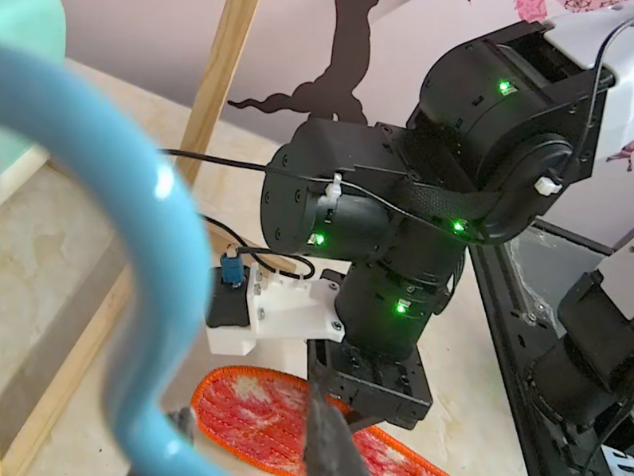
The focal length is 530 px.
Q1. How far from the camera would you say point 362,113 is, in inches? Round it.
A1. ~31 in.

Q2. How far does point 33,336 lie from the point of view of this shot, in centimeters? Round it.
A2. ~41 cm.

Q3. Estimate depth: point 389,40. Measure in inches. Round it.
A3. ~28 in.

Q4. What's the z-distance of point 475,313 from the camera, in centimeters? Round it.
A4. ~68 cm.

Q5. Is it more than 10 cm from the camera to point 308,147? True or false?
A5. True.

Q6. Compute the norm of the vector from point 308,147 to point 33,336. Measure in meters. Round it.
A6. ~0.28 m.

